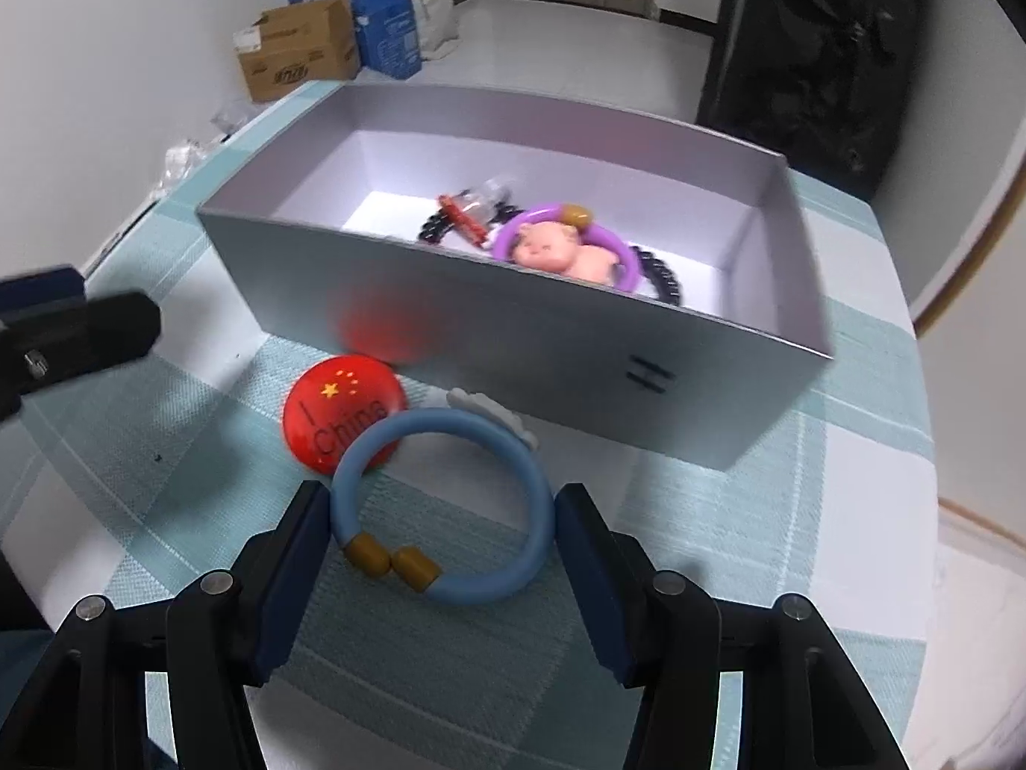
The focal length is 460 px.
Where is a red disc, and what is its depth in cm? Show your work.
Position in the image: (345, 393)
Opposite edges: (290, 448), (384, 364)
Apparent size = sqrt((384 - 290)^2 + (448 - 364)^2) = 126 px
Actual size: about 4.1 cm
Distance = focal length * actual size / apparent size = 460 * 4.1 / 126 = 15.0 cm
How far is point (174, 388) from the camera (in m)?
0.164
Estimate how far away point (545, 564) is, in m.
0.118
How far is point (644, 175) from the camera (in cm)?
15.4
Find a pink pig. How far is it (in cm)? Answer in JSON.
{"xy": [548, 245], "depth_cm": 14.7}
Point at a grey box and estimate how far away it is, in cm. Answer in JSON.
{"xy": [440, 306], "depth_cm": 11.6}
